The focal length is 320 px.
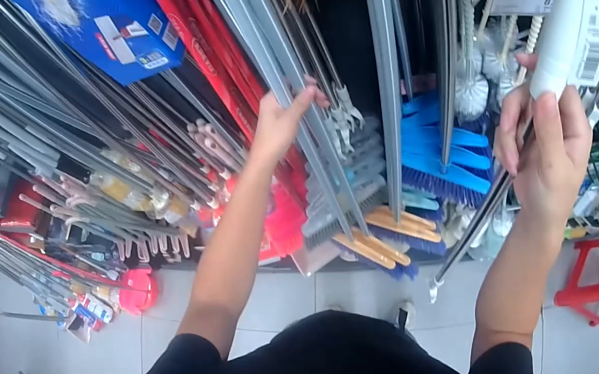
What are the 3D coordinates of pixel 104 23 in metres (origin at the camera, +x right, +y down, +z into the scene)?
(-0.276, -0.229, 0.337)

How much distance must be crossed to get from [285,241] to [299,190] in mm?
194

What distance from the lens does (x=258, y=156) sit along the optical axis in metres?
0.438

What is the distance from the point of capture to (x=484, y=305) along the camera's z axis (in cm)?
35.1

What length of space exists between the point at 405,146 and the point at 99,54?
0.729m

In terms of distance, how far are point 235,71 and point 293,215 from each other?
0.552 m

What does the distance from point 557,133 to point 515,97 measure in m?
0.044

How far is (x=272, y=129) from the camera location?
0.432 metres

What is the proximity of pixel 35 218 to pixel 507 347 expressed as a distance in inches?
69.69

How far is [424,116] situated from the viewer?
77.6 centimetres

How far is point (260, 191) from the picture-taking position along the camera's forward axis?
1.484 feet

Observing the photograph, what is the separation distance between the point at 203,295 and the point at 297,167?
2.040ft

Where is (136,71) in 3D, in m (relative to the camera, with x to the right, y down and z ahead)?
(-0.278, -0.196, 0.460)

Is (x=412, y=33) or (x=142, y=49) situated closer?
(x=142, y=49)

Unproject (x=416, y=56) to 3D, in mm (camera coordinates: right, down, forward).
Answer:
(302, -335, 722)

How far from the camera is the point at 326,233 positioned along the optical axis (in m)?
1.033

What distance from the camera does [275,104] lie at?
0.431m

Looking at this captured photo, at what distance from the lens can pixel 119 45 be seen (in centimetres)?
38.6

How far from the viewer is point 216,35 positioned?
509mm
